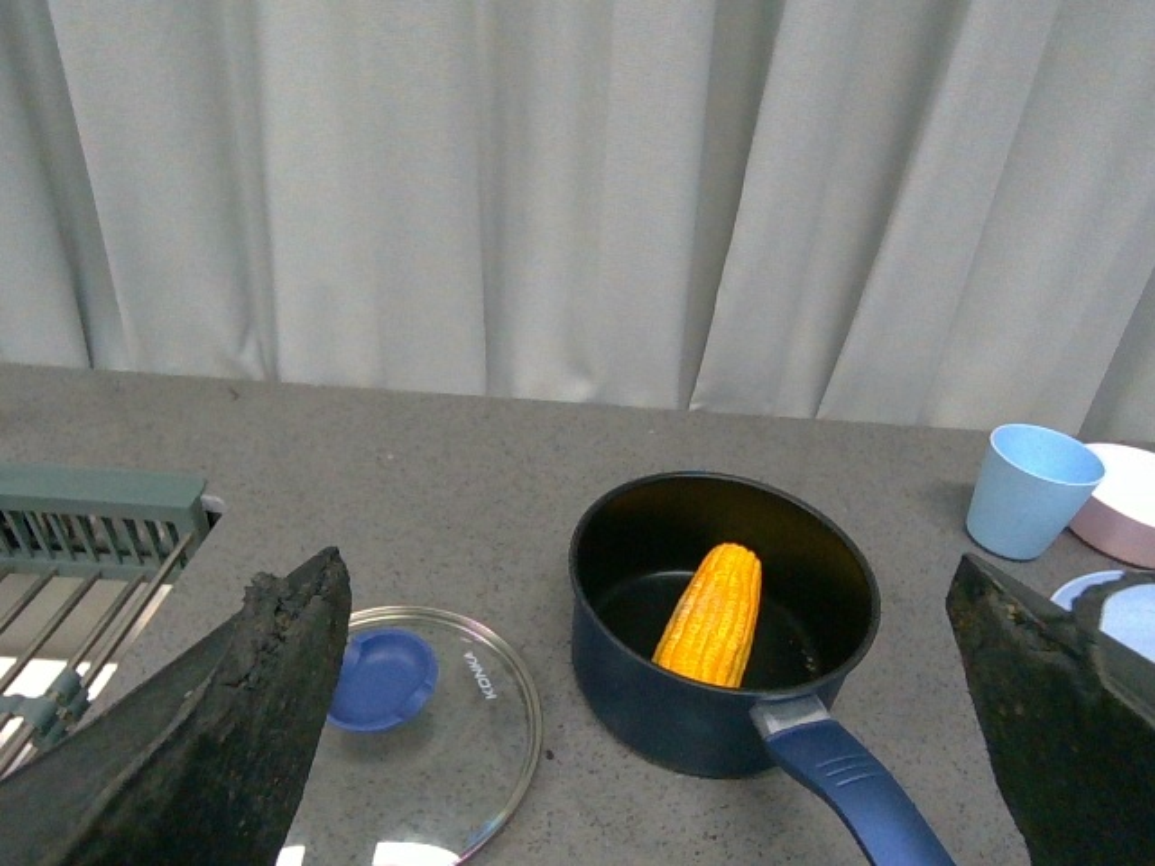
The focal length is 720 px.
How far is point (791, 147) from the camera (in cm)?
55.7
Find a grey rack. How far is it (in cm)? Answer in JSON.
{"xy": [82, 531], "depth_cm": 57.5}
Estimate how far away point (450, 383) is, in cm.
70.5
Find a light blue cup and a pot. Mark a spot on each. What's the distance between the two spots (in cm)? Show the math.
Light blue cup: at (1060, 464), depth: about 54.8 cm
Pot: at (639, 545), depth: about 48.6 cm
Gap across the image: about 33.3 cm
Depth gap = 54.8 - 48.6 = 6.2 cm
Total distance = sqrt(gap across the image^2 + depth gap^2) = sqrt(33.3^2 + 6.2^2) = 33.9 cm
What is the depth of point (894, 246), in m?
0.60
